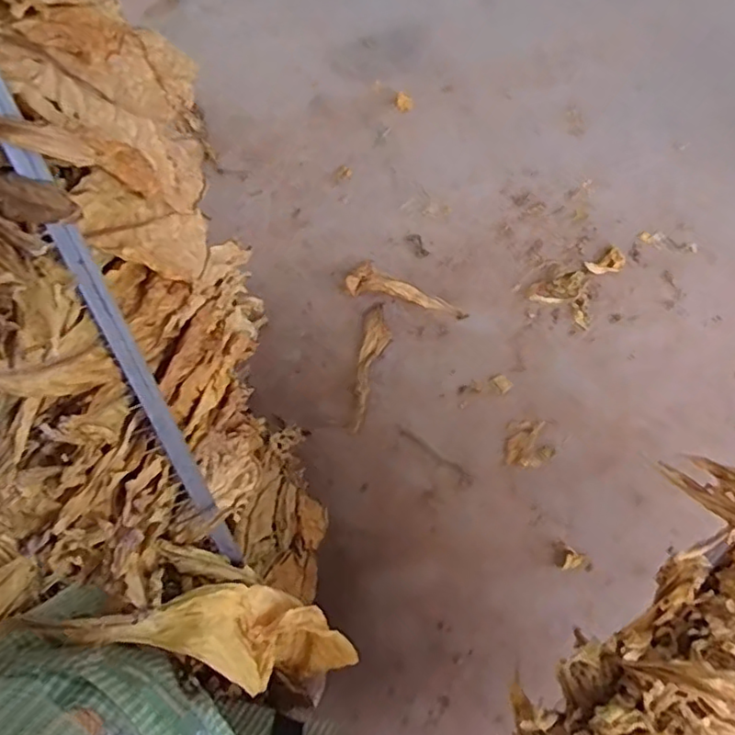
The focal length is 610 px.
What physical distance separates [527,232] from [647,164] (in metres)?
0.392

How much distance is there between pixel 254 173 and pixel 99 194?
47.23 inches

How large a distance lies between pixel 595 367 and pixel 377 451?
533 mm

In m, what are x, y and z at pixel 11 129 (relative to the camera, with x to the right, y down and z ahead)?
(-0.197, -0.132, 0.336)

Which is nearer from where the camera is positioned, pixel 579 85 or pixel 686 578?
pixel 686 578

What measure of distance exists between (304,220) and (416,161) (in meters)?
0.334

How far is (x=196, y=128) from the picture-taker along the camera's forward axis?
1645 millimetres

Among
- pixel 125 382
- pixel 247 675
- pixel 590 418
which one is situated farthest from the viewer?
pixel 590 418

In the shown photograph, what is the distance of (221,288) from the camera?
0.686 meters

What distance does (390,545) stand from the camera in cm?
126.1

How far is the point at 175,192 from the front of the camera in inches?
21.75

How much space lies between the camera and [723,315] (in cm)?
141.3

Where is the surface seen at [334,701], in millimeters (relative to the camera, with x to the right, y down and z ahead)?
(-62, 639, 1164)

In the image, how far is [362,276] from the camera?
1.436m

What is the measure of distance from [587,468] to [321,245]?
0.812 m

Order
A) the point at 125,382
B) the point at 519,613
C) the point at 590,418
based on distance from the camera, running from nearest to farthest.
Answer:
the point at 125,382, the point at 519,613, the point at 590,418

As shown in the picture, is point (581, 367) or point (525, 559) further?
point (581, 367)

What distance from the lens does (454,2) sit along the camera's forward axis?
1865 millimetres

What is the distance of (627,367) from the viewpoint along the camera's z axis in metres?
1.380

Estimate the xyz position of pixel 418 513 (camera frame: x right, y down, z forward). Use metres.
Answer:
(0.107, 0.305, 1.275)

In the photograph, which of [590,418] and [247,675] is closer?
[247,675]

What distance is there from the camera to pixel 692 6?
73.18 inches

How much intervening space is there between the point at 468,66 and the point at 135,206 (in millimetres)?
1505
